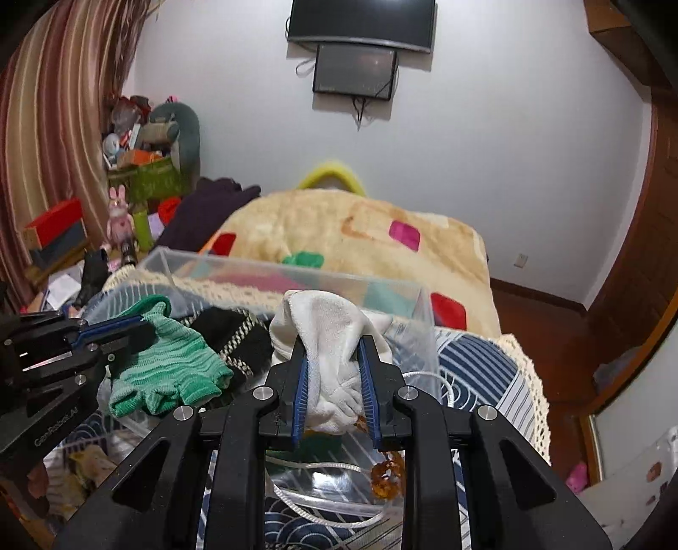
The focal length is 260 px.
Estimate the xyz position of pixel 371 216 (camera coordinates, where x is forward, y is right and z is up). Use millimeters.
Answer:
(668, 105, 168)

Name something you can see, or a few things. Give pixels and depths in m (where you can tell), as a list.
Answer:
- white sock (326,334): 0.101 m
- glove (170,372): 0.124 m
- white cord (318,466)
- black patterned cloth (237,334): 0.204 m

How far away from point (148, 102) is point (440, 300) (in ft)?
7.140

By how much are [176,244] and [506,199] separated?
1593mm

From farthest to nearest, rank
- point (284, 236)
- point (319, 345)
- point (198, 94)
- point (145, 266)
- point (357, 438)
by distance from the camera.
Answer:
point (198, 94) → point (284, 236) → point (145, 266) → point (357, 438) → point (319, 345)

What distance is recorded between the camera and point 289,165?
1402 mm

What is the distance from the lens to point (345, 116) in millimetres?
1179

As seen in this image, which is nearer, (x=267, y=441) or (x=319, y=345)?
(x=267, y=441)

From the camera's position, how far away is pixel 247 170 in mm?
1462

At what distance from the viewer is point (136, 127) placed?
1102mm

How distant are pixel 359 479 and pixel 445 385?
0.098 m

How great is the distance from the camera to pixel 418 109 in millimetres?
1075

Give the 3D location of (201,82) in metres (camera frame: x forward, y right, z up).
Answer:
(1.136, -0.819, 1.248)

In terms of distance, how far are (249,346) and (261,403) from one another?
0.455ft

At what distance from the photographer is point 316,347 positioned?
97 millimetres

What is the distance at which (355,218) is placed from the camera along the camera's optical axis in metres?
0.654

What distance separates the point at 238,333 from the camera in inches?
8.04

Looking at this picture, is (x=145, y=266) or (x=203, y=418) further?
(x=145, y=266)
